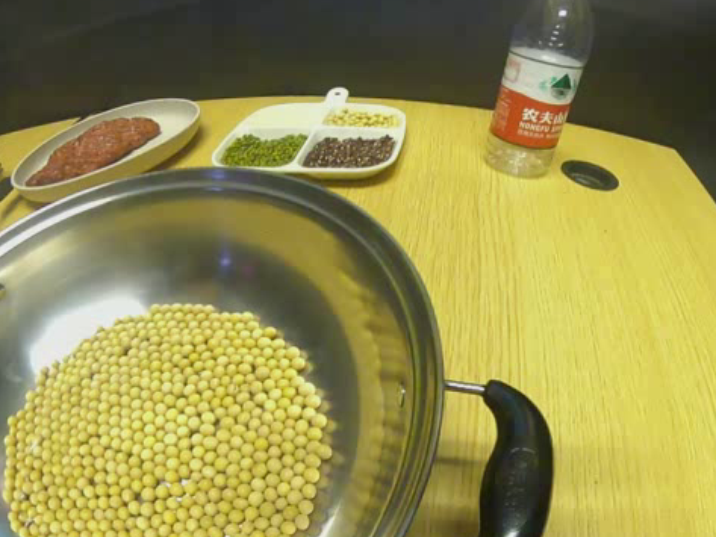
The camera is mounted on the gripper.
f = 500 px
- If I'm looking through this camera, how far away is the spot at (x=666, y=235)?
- 34.1 centimetres.
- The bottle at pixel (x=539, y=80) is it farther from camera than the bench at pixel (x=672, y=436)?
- Yep.
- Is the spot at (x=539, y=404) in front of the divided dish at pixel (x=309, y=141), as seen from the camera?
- Yep.
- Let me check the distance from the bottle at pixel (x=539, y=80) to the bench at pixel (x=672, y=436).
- 30.5 centimetres.
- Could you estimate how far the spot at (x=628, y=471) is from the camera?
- 17.8 centimetres.
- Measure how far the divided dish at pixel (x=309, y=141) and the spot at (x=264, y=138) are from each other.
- 5.0 centimetres.
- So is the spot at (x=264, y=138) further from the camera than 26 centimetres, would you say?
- Yep.
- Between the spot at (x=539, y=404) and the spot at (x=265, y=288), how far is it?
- 15.0 centimetres.
